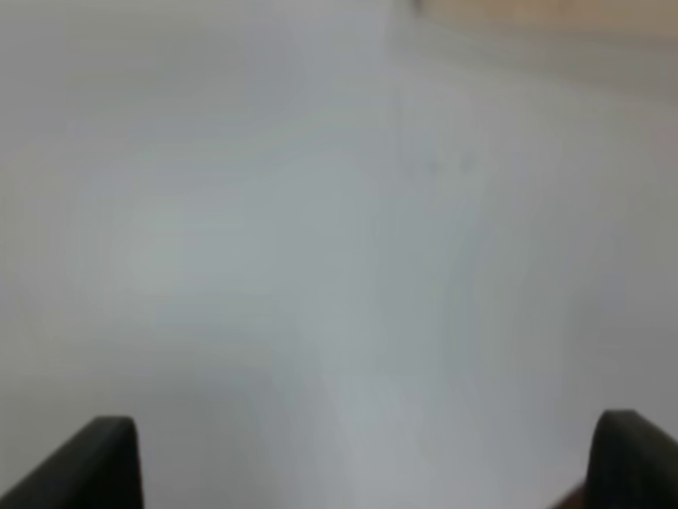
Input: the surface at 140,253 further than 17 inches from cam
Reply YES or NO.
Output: NO
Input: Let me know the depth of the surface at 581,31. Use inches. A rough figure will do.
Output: ~14 inches
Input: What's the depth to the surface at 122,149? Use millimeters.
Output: ~343 millimeters
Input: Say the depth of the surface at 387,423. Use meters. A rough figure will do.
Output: ~0.31 meters
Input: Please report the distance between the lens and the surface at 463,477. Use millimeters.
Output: ~308 millimeters
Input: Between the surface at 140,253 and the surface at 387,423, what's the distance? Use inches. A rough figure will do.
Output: ~5 inches
